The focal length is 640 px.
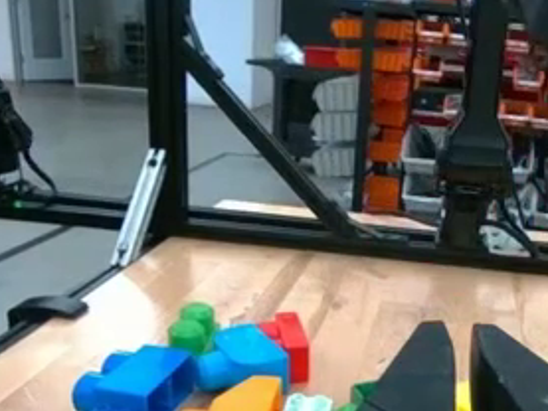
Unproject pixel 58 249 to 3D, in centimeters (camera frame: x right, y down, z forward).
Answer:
(-98.9, 21.7, 327.5)

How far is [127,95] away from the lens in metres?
5.658

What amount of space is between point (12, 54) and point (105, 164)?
85.96 inches

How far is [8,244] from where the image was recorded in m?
3.350

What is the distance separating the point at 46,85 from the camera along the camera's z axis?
5.830 metres

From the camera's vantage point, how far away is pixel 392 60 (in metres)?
2.563

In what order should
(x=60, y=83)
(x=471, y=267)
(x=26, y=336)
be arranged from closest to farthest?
(x=26, y=336) < (x=471, y=267) < (x=60, y=83)

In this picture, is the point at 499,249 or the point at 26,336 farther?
the point at 499,249

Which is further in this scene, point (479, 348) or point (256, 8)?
point (256, 8)

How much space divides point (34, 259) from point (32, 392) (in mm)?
2818

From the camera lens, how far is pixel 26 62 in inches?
212.34

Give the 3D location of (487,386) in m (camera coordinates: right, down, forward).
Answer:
(0.028, 0.024, 0.081)

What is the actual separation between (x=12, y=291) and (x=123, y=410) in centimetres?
257.1

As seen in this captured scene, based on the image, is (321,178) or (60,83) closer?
(321,178)

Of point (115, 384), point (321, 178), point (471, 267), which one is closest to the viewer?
point (115, 384)

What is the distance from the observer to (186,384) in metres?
0.465

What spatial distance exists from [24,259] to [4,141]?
2425 mm

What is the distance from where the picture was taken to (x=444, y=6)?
2355 mm

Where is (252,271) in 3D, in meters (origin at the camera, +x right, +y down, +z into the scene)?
(-0.021, 0.073, 0.718)

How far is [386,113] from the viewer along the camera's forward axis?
2.662 metres

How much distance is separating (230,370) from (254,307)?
16.2 cm

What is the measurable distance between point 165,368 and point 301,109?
10.016 feet

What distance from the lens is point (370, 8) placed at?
8.274 feet
